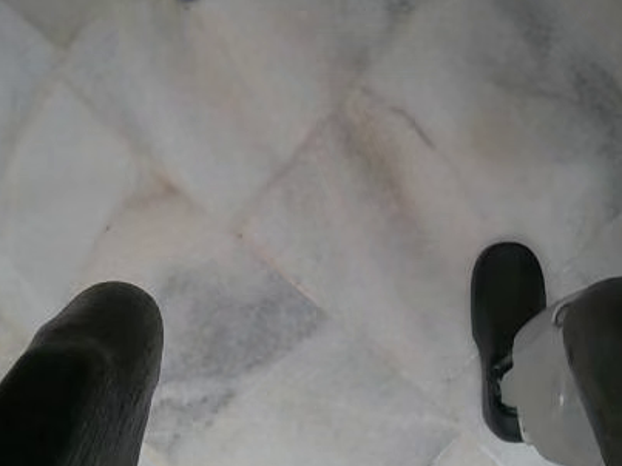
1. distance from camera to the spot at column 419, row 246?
612 mm
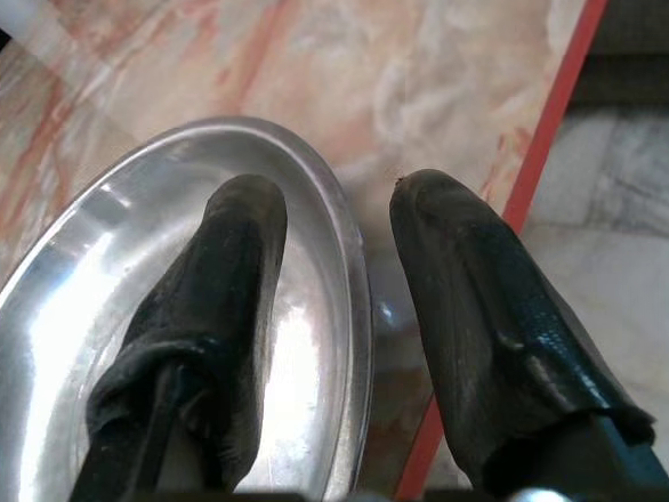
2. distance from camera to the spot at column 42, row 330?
204 mm
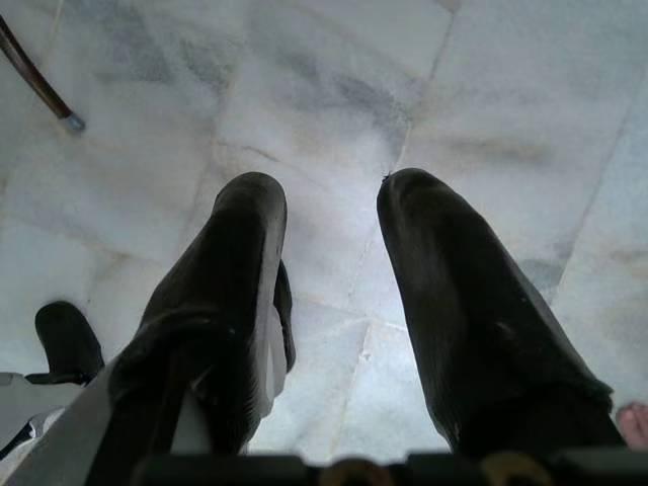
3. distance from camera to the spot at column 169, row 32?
615 mm
